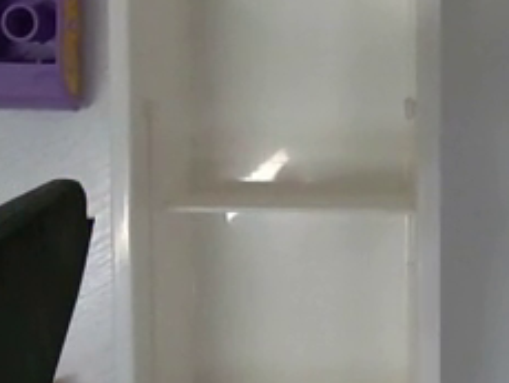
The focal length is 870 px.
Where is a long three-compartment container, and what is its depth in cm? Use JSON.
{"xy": [423, 235], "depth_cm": 25.9}
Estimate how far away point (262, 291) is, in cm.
31.7
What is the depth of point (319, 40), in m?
0.314
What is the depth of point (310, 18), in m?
0.314
